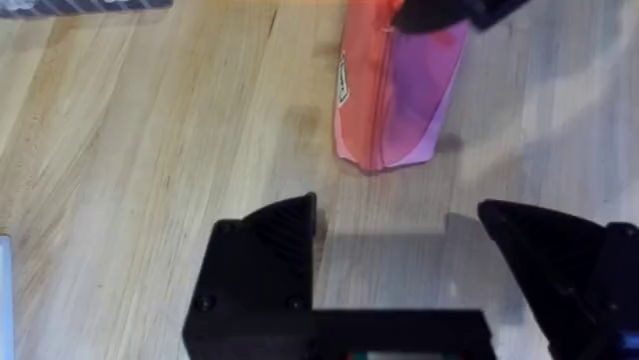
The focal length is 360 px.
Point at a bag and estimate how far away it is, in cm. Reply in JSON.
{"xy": [397, 66], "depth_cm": 22.7}
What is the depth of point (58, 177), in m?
0.335
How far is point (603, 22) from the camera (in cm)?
30.6
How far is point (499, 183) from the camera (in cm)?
28.5
